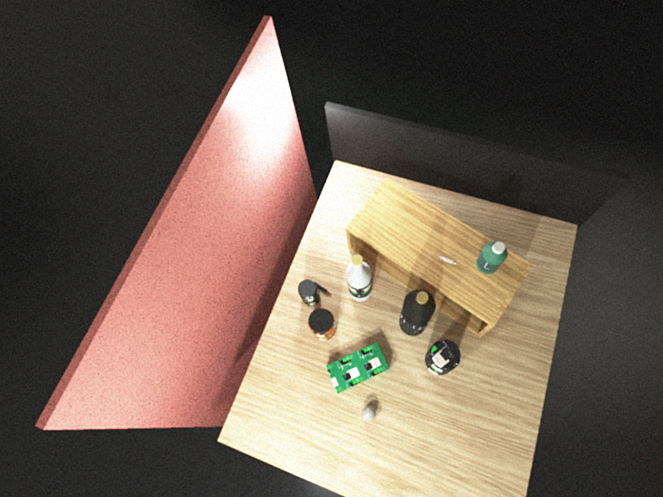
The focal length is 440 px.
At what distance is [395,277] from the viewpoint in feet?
4.830

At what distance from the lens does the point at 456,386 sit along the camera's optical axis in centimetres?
134.0

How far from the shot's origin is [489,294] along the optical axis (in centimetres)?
126.1

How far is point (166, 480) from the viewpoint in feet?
6.388

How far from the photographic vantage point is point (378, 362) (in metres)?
1.348

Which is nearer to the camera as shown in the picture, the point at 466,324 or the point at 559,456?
the point at 466,324

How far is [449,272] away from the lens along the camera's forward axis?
1.296 metres

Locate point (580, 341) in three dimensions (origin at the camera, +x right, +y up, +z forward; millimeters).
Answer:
(1146, -426, 2007)

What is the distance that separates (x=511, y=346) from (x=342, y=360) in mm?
535

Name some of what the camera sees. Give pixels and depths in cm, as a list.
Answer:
- ball [368, 413]: 129.4 cm
- bottle [358, 279]: 127.7 cm
- jar [309, 293]: 137.4 cm

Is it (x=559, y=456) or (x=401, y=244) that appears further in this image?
(x=559, y=456)

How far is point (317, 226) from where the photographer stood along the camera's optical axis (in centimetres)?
158.4

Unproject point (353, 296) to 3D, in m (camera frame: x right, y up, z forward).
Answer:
(0.074, -0.157, 1.433)

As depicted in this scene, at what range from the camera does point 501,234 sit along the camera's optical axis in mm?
1509

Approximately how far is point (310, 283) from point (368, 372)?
0.326 m

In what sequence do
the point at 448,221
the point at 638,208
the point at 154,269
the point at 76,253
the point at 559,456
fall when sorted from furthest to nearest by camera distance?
the point at 76,253 > the point at 638,208 > the point at 559,456 > the point at 448,221 > the point at 154,269

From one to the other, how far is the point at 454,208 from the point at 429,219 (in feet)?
0.798

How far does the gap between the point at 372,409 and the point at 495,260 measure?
56.5 centimetres
